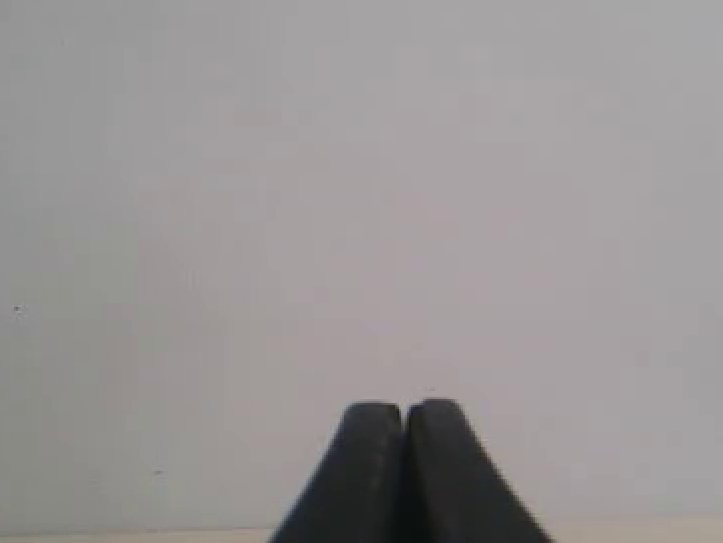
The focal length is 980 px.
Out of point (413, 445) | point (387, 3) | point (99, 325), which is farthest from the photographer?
point (99, 325)

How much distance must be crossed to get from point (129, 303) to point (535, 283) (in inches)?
11.05

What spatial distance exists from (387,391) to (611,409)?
6.28 inches

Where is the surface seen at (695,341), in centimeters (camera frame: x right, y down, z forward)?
(23.5, 4.9, 69.3)

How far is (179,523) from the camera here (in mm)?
725

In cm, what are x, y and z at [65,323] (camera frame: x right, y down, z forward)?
(-20.3, 3.5, 69.0)

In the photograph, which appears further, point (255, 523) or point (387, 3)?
point (255, 523)

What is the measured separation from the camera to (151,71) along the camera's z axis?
65.3 cm

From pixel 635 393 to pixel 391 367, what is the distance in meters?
0.174

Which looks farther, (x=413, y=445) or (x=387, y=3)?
(x=387, y=3)

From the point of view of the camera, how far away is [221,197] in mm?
672

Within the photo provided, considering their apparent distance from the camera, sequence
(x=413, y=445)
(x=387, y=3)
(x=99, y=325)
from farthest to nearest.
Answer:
1. (x=99, y=325)
2. (x=387, y=3)
3. (x=413, y=445)

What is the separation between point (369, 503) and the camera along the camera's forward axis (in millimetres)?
93

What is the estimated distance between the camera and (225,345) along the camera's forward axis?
0.695 meters

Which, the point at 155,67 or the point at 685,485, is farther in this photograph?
the point at 685,485

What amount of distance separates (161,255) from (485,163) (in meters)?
0.230

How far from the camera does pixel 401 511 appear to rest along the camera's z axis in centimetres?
9.9

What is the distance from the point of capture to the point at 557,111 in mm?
655

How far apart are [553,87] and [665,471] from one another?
11.35 inches

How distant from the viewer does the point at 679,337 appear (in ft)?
2.273

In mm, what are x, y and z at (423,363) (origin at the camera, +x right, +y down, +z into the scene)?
(44, 64, 698)

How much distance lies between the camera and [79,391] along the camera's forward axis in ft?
2.301

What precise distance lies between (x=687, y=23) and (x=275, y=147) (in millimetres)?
287
